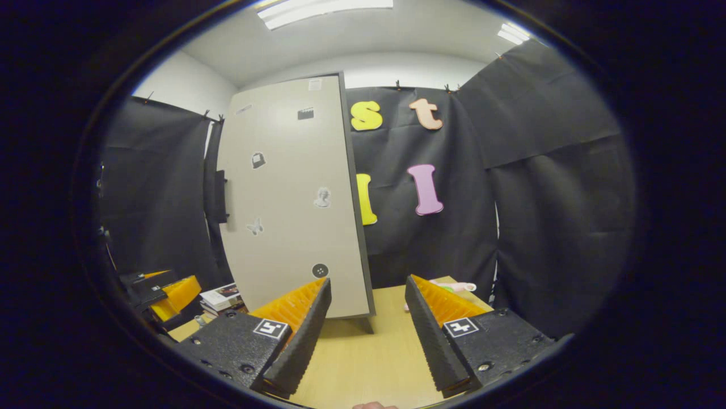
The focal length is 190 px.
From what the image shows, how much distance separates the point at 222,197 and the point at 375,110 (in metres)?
0.976

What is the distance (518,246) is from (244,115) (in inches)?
50.05

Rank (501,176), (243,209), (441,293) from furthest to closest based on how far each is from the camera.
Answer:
(501,176) → (243,209) → (441,293)

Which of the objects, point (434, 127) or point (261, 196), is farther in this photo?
point (434, 127)

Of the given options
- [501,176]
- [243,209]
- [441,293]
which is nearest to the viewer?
[441,293]

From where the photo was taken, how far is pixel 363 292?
377mm

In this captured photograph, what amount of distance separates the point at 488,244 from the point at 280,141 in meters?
1.090

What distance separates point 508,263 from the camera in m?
0.740

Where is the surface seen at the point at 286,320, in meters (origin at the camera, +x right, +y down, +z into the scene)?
(-0.044, 0.071, 0.078)

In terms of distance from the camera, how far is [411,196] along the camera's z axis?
0.902 m

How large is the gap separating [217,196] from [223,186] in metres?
0.031

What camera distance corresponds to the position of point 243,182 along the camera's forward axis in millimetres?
358

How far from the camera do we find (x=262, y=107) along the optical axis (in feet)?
1.204

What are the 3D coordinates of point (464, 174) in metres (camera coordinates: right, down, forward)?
(0.539, -0.214, 0.877)

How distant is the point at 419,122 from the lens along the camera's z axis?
931mm

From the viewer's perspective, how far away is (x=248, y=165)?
0.360 meters

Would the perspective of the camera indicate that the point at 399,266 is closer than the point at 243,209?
No

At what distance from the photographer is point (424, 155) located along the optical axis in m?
0.913

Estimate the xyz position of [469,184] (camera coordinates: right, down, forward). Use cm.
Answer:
(56.4, -14.7, 87.1)

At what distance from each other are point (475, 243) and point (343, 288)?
2.664ft

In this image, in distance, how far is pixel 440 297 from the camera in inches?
4.06

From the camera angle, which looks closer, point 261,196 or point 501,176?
point 261,196

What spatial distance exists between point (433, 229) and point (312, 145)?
29.49 inches
